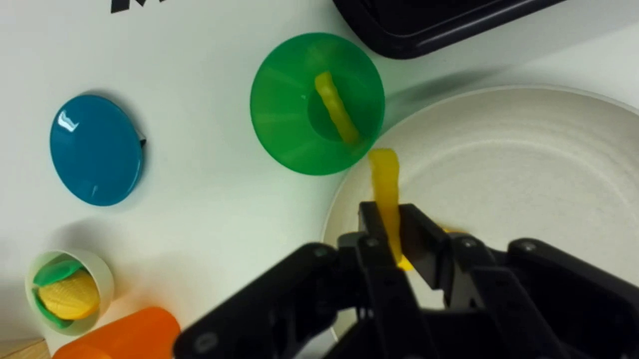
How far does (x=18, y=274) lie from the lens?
15.08 inches

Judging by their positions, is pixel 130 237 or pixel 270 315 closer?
pixel 270 315

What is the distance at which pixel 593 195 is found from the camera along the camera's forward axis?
24.5 cm

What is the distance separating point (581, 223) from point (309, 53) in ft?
0.705

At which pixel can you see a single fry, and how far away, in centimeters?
(386,174), 16.8 centimeters

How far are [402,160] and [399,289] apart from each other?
0.582 ft

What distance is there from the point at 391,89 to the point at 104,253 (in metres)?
0.306

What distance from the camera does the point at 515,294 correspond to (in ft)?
0.305

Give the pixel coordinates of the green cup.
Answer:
(279, 109)

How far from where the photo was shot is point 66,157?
0.337 meters

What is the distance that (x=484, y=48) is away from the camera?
0.819ft

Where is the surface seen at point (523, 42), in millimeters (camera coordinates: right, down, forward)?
(135, -92, 243)

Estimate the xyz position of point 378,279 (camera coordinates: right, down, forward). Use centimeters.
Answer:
(1.6, 2.7, 10.0)

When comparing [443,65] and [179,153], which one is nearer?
[443,65]

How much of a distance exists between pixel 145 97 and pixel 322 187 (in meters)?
0.173

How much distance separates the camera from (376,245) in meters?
0.126

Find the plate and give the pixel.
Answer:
(523, 194)

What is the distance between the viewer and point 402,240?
16.6 cm

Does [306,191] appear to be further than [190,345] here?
Yes

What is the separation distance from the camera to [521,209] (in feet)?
0.844
